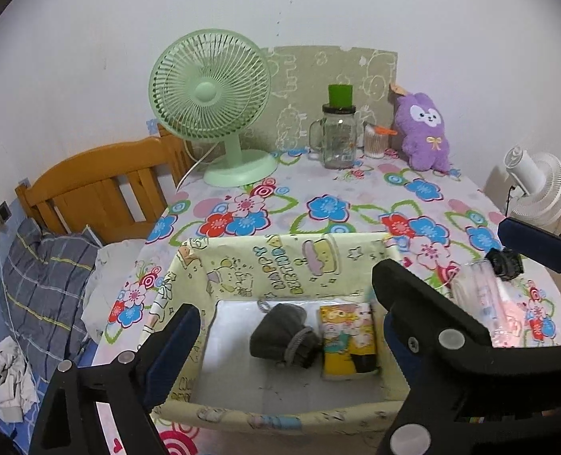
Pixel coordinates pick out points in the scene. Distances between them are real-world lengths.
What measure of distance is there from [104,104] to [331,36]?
2.127ft

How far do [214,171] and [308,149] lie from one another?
0.26m

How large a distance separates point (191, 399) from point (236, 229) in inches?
10.47

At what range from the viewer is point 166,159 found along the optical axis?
61.3 centimetres

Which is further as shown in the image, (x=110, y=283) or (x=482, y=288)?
(x=110, y=283)

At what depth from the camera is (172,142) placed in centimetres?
57.9

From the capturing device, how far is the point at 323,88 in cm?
54.4

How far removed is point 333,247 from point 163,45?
0.64 meters

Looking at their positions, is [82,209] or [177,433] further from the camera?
[82,209]

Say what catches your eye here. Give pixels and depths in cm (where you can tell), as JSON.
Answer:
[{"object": "glass mug jar", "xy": [338, 135]}, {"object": "swab holder", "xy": [375, 140], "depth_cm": 54.3}, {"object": "purple plush", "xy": [425, 131], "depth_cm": 47.8}, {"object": "green fan", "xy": [212, 95], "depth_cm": 34.9}, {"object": "yellow cartoon-print fabric box", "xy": [271, 268], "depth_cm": 22.9}, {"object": "clear plastic packet", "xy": [483, 299]}]

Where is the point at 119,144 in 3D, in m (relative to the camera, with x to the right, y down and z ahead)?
(-0.478, -0.251, 0.585)

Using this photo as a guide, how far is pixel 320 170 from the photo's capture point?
20.89 inches

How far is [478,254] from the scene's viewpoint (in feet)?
0.95

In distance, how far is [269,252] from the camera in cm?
22.0

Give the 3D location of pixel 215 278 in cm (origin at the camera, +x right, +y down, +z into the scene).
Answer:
(-6.8, 5.2, 24.6)

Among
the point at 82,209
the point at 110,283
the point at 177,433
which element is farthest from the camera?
the point at 82,209

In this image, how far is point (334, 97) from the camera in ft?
1.46

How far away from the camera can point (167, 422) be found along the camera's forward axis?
0.535ft
